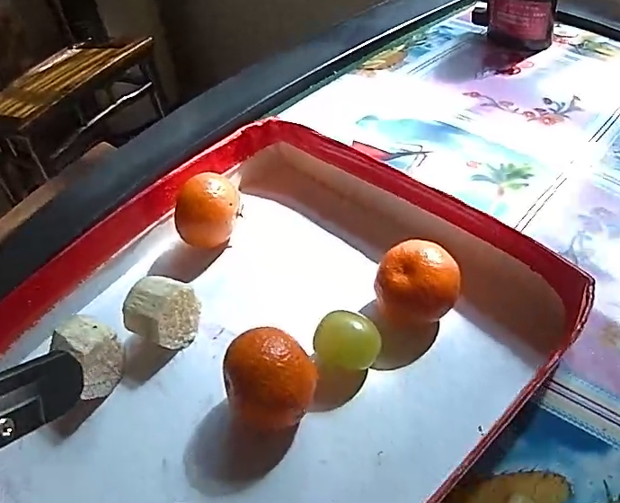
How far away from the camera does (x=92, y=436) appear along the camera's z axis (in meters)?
0.214

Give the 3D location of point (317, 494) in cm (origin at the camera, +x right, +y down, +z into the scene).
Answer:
(0.1, 8.5, 18.3)

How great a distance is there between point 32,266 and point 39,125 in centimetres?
102.3

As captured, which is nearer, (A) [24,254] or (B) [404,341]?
(B) [404,341]

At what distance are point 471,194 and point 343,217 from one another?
7.1 centimetres

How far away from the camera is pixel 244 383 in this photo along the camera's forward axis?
18.7 cm

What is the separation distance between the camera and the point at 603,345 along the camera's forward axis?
210 mm

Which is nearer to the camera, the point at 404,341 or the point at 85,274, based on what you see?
the point at 404,341

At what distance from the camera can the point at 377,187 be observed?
27.1cm

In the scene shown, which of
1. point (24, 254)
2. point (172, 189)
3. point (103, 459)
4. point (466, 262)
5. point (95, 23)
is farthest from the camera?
point (95, 23)

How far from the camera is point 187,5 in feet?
5.851

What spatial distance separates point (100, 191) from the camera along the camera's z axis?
0.339 m

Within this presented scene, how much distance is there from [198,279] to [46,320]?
0.083m

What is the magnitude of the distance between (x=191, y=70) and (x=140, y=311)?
77.24 inches

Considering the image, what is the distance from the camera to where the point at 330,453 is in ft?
0.635

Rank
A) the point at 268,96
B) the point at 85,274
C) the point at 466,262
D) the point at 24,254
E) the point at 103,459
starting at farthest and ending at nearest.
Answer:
1. the point at 268,96
2. the point at 24,254
3. the point at 85,274
4. the point at 466,262
5. the point at 103,459

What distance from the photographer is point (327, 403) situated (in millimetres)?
208

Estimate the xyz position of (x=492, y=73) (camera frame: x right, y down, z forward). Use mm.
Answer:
(132, -141, 392)

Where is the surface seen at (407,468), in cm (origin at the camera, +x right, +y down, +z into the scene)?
(3.4, 7.7, 18.4)

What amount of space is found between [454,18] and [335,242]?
0.327 m

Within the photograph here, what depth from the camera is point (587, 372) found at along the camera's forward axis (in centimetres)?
20.2

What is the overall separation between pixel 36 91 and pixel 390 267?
1347 mm

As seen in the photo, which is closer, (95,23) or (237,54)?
(95,23)
